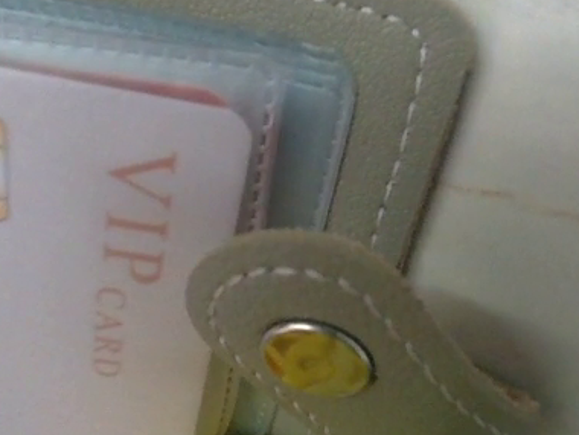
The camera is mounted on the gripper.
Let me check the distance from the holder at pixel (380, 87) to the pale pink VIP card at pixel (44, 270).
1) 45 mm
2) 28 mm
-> 1
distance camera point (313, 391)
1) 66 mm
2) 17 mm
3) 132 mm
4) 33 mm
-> 1
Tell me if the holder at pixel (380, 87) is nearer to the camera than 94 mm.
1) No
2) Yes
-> 2
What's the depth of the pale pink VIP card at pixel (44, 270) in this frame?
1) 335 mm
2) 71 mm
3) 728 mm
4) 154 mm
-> 2
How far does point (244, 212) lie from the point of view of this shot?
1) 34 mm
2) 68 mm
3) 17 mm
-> 2
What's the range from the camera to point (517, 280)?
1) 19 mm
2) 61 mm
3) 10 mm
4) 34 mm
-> 2
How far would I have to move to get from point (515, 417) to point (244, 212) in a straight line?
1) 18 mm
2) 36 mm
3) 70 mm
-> 2
